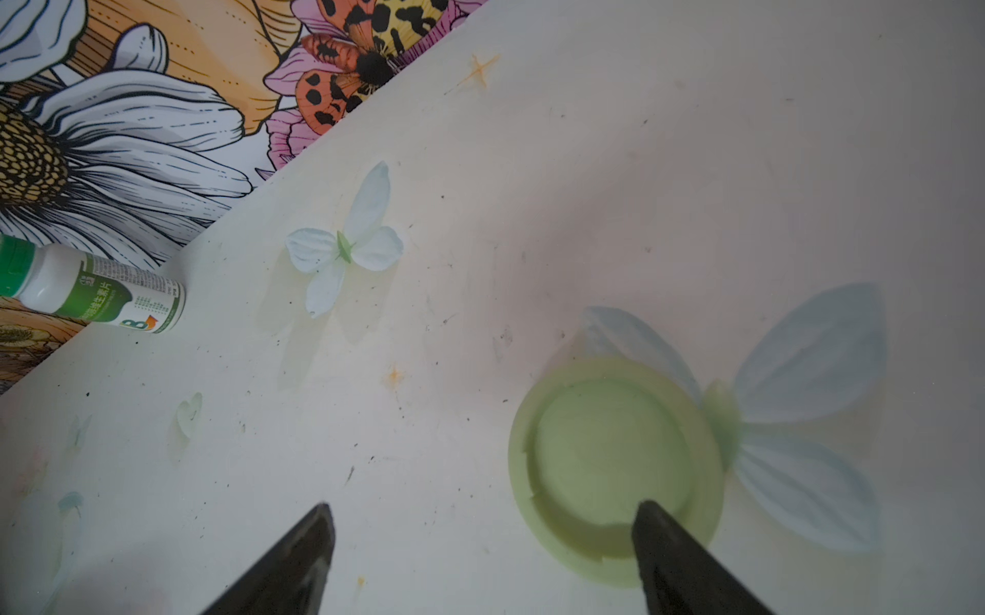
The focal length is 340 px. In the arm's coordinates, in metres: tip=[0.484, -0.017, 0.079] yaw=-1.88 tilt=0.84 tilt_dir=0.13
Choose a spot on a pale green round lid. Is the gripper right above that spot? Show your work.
Pale green round lid: pixel (612, 464)
Going straight down, the gripper lands at: (546, 485)
Error right in the picture ≈ 0.027 m
Error up in the picture ≈ 0.009 m
Picture right, in the arm's axes = (cos(yaw), sin(yaw)) = (cos(-1.88), sin(-1.88)) = (-0.304, -0.953)
Picture up, in the arm's axes = (-sin(yaw), cos(yaw)) = (0.953, -0.304)
Move = error right * picture right + error up * picture up = 0.027 * (-0.304, -0.953) + 0.009 * (0.953, -0.304) = (0.000, -0.028) m
Target = tip + move = (0.484, -0.017) + (0.000, -0.028) = (0.484, -0.045) m
Distance to move = sqrt(0.000^2 + (-0.028)^2) = 0.028 m
Lined up (within 0.02 m)? 0.028 >= 0.02, so no
